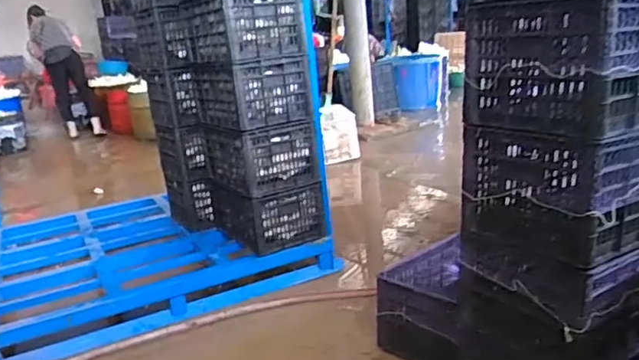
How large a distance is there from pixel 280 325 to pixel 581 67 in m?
1.20

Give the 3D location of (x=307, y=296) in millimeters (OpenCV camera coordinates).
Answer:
(-41, 376, 1782)

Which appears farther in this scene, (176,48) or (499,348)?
(176,48)

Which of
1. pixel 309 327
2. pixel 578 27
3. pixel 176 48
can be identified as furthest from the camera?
pixel 176 48

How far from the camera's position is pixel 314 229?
6.652 ft

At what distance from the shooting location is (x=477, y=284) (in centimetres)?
116.8

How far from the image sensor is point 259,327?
1770 mm

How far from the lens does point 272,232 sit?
6.448 ft

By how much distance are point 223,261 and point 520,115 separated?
4.081ft

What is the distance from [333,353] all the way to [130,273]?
0.78 meters

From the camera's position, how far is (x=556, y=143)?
99.3 cm

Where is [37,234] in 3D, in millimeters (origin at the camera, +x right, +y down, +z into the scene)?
(-1274, 248, 2477)

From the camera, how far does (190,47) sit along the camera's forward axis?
6.808 feet

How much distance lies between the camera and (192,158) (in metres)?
2.20

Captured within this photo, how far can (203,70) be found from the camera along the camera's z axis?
2.04 meters

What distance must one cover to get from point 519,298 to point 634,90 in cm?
42.0

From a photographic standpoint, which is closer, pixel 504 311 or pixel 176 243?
pixel 504 311

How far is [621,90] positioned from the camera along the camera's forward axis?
947mm

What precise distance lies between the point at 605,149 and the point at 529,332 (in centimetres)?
37.4

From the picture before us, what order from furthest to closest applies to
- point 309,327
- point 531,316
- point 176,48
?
point 176,48 > point 309,327 > point 531,316

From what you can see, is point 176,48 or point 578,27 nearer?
point 578,27

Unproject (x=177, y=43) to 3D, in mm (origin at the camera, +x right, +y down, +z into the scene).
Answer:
(-530, -506, 2109)

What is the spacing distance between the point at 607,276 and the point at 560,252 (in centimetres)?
9.0
